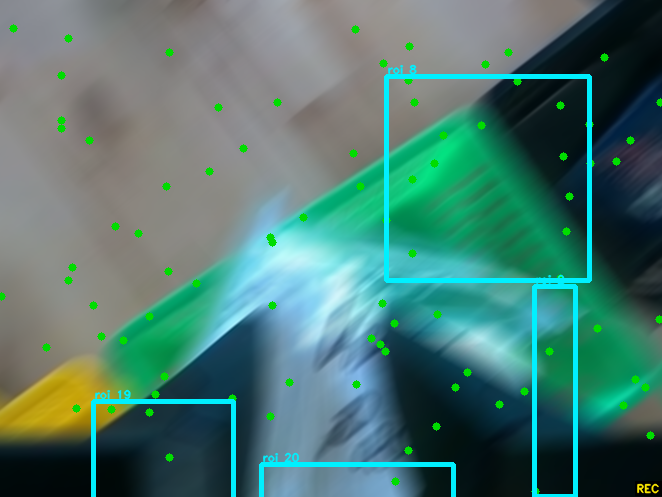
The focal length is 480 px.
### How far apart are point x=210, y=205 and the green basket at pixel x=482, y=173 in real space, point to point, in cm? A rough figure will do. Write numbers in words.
Twelve centimetres

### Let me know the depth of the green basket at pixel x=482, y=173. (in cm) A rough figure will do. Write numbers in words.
Eighteen centimetres

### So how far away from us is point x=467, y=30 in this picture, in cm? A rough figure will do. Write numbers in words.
Twenty-four centimetres

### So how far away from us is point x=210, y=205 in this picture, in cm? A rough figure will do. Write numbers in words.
Twenty-two centimetres

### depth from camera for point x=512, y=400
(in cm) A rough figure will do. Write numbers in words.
Seven centimetres

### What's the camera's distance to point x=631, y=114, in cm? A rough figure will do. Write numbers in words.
Twenty-three centimetres

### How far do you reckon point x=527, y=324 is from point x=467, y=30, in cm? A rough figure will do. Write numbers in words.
Sixteen centimetres

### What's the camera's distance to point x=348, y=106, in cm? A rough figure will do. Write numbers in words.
Twenty-three centimetres

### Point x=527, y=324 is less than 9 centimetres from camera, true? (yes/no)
No

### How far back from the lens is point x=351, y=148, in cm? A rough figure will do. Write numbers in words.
Twenty-three centimetres

